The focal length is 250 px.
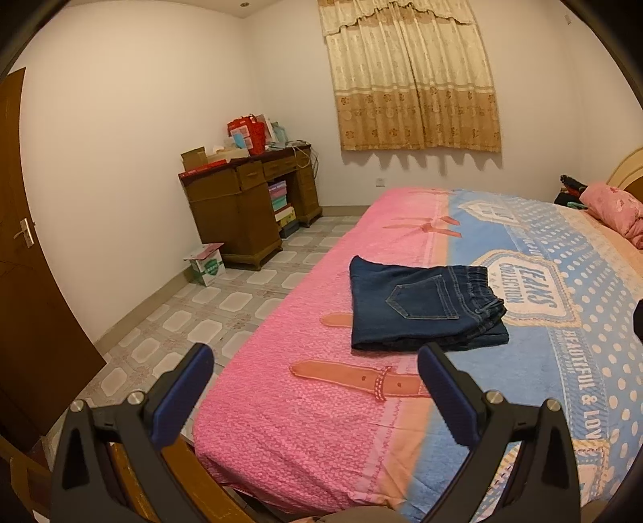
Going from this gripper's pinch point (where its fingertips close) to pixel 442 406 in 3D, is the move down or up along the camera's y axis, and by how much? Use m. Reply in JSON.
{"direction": "down", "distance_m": 0.020}

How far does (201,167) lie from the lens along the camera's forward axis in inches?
58.83

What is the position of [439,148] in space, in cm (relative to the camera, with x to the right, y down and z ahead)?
(111.1, -111.8, 175.2)

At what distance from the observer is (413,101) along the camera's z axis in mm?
1568

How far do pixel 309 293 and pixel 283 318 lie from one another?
3.53 inches

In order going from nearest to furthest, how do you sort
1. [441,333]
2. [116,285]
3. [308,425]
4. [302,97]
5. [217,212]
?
[308,425] → [441,333] → [116,285] → [217,212] → [302,97]

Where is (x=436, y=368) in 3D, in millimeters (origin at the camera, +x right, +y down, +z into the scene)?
(50, 38, 87)

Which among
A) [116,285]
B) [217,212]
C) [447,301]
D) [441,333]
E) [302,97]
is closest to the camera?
[441,333]

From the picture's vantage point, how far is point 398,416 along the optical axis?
0.925 ft

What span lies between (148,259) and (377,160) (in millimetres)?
2127

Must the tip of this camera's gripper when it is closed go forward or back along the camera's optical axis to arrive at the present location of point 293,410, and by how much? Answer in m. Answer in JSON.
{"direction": "forward", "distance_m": 0.189}

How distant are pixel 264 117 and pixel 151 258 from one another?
1635 mm

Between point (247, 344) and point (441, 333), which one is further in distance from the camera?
point (247, 344)

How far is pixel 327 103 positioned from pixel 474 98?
136.8 centimetres

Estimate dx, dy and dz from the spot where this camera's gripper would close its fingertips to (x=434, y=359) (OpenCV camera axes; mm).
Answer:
(51, 1, -40)

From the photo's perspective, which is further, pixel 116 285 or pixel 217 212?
pixel 217 212

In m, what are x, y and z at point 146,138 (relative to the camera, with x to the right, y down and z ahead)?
(-1.219, -0.991, 1.277)

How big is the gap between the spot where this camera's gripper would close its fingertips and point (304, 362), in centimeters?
28.5

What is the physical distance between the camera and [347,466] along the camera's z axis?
24.4cm

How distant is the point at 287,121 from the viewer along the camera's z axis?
2.185 m

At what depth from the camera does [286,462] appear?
0.857ft

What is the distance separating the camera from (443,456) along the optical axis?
8.48 inches

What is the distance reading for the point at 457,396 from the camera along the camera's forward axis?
0.070 metres

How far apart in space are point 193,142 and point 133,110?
0.633m

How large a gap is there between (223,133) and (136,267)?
141.2 cm

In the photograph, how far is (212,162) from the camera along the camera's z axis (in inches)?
63.64
